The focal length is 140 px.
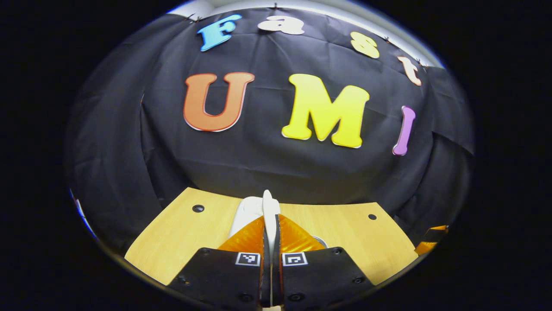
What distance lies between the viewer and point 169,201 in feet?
1.854

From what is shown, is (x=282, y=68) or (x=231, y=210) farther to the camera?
(x=231, y=210)

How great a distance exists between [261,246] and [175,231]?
444 mm

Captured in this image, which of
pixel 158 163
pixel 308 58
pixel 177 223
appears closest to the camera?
pixel 177 223

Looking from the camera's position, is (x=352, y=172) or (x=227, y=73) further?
(x=352, y=172)

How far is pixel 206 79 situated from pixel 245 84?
17.6 centimetres

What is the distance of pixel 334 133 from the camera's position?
1.609 ft

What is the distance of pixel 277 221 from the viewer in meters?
0.121

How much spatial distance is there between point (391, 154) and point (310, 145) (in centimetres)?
46.7

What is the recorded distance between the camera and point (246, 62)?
408 mm

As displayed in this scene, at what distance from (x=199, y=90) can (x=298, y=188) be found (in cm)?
62.5

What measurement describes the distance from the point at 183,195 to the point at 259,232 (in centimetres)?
57.9

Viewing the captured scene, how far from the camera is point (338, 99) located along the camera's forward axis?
1.466 ft

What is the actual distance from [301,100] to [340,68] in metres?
0.261

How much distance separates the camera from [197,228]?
13.79 inches

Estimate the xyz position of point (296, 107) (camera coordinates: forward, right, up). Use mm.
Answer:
(459, 74, 202)

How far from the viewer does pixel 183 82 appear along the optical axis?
409 millimetres

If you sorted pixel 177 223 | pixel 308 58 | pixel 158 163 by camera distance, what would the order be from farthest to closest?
pixel 158 163, pixel 308 58, pixel 177 223

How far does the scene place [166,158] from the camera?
49.6 cm

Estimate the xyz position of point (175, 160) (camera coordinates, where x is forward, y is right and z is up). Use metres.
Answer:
(0.502, -0.456, -0.018)

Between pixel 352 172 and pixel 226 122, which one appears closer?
pixel 226 122

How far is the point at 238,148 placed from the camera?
504 millimetres

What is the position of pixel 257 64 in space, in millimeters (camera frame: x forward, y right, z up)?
(411, -70, 407)
